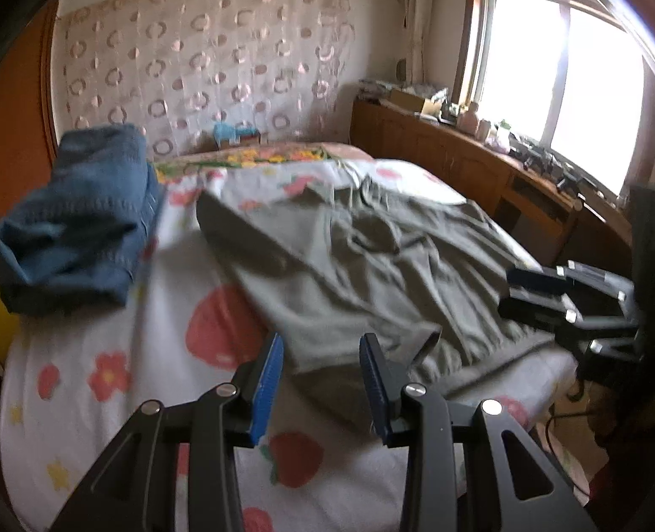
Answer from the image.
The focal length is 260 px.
Give the depth of the grey-green pants near (366, 268) relative to the camera.
23 centimeters
the depth at the flowered sheet near (113, 373)?
13 centimeters
Judge whether the long wooden sideboard near (451, 157) lies more than 300 centimeters away from the camera. True or false?
false
Is the spot at (405, 250) nearer to the camera than the spot at (441, 387), or the other way round?
the spot at (441, 387)
How far from the camera would you say the spot at (502, 362) is?
16 centimeters
